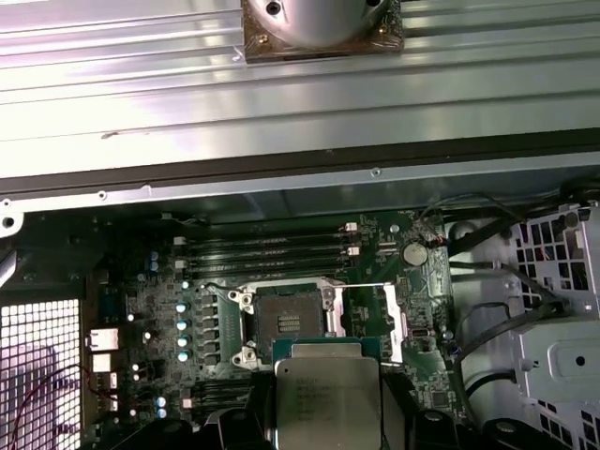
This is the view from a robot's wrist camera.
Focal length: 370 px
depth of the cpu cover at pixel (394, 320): 12 inches
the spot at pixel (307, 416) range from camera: 6 inches
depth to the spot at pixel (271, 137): 15 inches
